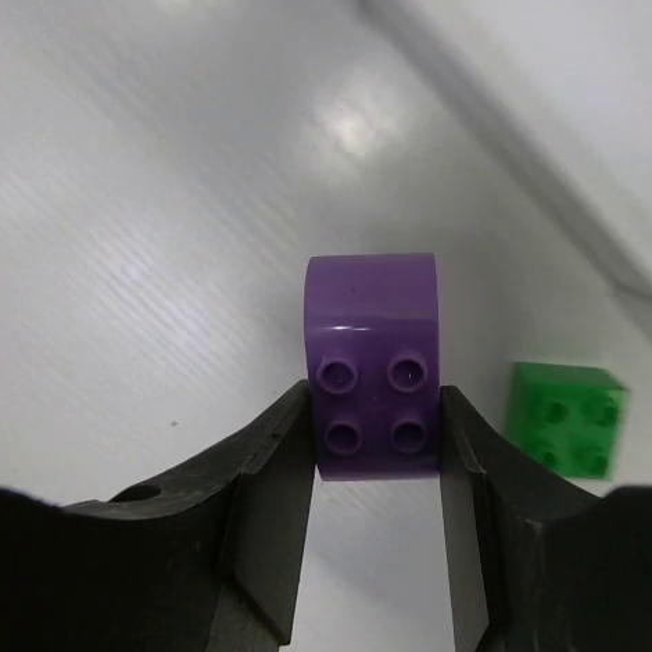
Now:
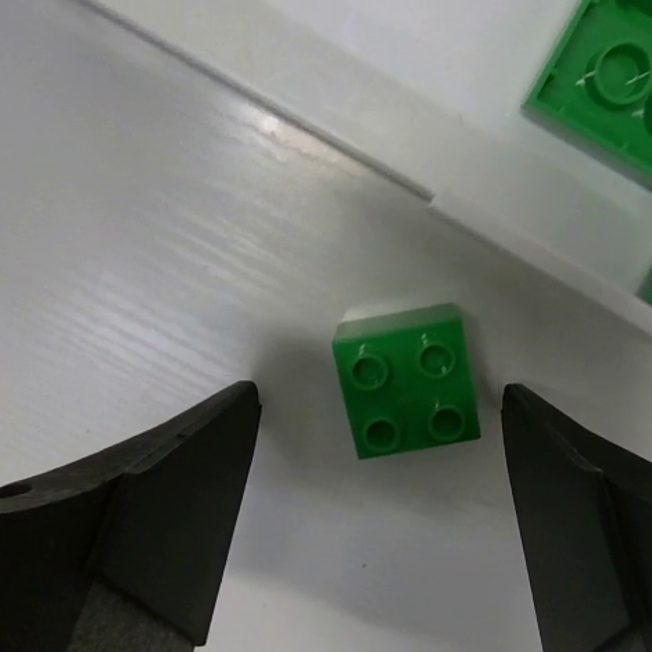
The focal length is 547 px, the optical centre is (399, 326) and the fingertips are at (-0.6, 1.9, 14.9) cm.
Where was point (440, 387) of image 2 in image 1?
[600, 438]
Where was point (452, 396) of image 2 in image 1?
[604, 446]
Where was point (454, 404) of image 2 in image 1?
[606, 452]
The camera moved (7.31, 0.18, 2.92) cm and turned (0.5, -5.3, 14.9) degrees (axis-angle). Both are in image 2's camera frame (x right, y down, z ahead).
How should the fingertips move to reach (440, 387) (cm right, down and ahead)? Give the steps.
Match in image 1: (600, 438)
Lens distortion: small
Corrected for the turn = (600, 438) rotated by (-0.5, 5.3, -14.9) degrees = (684, 383)
Disparity in x = 684 - 440 = 244 px
Pixels from centre = 684 - 399 = 285 px
Depth = (focal length × move right - pixels from centre × move ahead) / disparity = (547 × 7.31 - 285 × 2.92) / 244 = (3998.57 - 832.2) / 244 = 3166.37 / 244 = 13.0 cm
Right of the camera = (x - centre x) × depth / focal length = (440 - 399) × 13.0 / 547 = 1.0 cm
Down from the camera = (y - centre y) × depth / focal length = (387 - 326) × 13.0 / 547 = 1.4 cm
From the fingertips = (right, down, depth) - fingertips = (1.0, 1.4, 13.0) - (-0.6, 1.9, 14.9) = (1.6, -0.5, -1.9) cm
Would the fingertips close on that exact spot? maybe
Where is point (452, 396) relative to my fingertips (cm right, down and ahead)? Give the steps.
Match in image 1: (604, 446)
Lens distortion: small
Corrected for the turn = (604, 446) rotated by (-0.5, 5.3, -14.9) degrees = (690, 390)
Disparity in x = 690 - 452 = 238 px
Pixels from centre = 690 - 399 = 291 px
Depth = (focal length × move right - pixels from centre × move ahead) / disparity = (547 × 7.31 - 291 × 2.92) / 238 = (3998.57 - 849.72) / 238 = 3148.85 / 238 = 13.2 cm
Right of the camera = (x - centre x) × depth / focal length = (452 - 399) × 13.2 / 547 = 1.3 cm
Down from the camera = (y - centre y) × depth / focal length = (396 - 326) × 13.2 / 547 = 1.7 cm
From the fingertips = (right, down, depth) - fingertips = (1.3, 1.7, 13.2) - (-0.6, 1.9, 14.9) = (1.9, -0.2, -1.7) cm
Would the fingertips close on that exact spot? maybe
